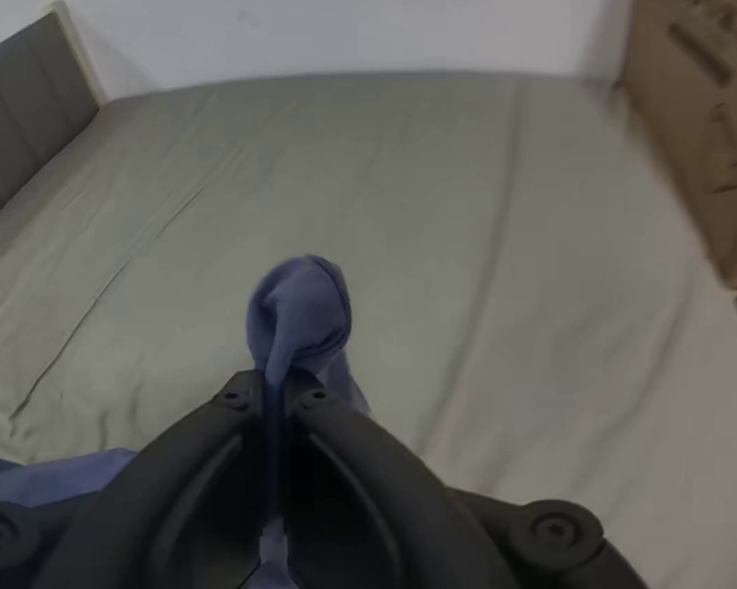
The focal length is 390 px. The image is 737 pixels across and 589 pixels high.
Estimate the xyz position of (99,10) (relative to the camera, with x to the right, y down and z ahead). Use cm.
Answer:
(-73.1, -79.2, 71.1)

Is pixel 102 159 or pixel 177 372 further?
pixel 102 159

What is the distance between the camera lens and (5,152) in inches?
25.45

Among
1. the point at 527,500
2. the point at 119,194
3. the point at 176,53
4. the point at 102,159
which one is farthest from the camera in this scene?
the point at 176,53

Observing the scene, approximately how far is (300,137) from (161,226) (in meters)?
0.31

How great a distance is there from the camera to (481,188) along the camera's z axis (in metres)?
0.58

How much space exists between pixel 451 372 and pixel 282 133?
1.796 feet

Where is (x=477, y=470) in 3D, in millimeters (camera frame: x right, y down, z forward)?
(113, 174, 365)

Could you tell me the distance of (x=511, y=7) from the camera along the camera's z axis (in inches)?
27.12

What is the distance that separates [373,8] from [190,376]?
83.4 cm

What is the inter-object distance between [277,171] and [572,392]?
0.56 metres

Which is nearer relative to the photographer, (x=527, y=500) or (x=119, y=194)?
(x=527, y=500)

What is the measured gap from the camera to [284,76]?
873 mm

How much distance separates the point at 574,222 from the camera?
53.1 centimetres

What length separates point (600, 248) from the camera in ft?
1.65

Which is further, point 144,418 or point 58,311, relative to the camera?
point 58,311

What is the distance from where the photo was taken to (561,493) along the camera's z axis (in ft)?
1.13

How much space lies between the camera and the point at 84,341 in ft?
1.48

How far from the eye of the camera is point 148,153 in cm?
72.2

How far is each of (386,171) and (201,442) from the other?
592mm

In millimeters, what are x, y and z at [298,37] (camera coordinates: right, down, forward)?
(-144, -618, 801)

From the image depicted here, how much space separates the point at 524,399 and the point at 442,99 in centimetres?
60.8

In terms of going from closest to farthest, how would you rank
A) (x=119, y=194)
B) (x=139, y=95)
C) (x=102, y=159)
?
1. (x=119, y=194)
2. (x=102, y=159)
3. (x=139, y=95)
